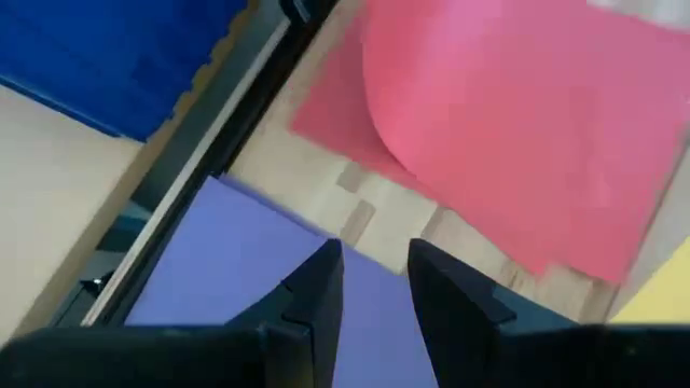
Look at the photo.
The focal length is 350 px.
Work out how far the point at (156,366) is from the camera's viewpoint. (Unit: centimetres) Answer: Roughly 3.5 cm.
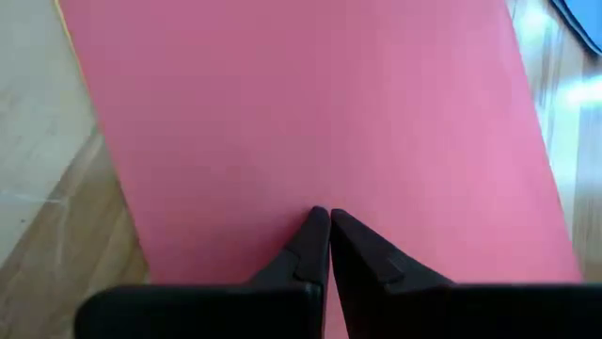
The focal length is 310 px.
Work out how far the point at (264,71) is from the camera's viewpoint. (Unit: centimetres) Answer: Roughly 11.1 cm.
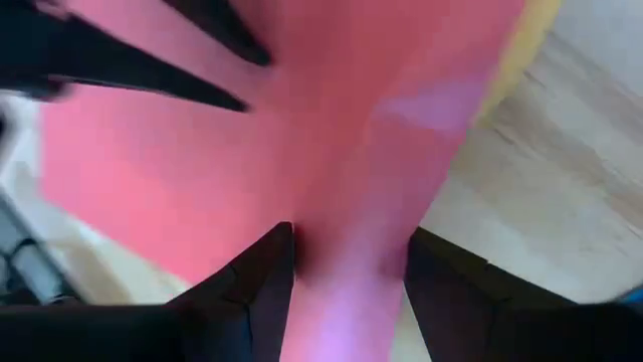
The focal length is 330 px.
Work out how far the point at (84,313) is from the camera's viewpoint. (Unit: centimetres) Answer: Roughly 3.4 cm.
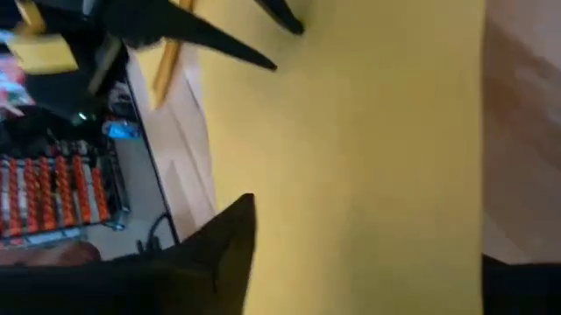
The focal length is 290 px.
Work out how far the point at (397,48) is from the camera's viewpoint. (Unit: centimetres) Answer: Roughly 12.7 cm.
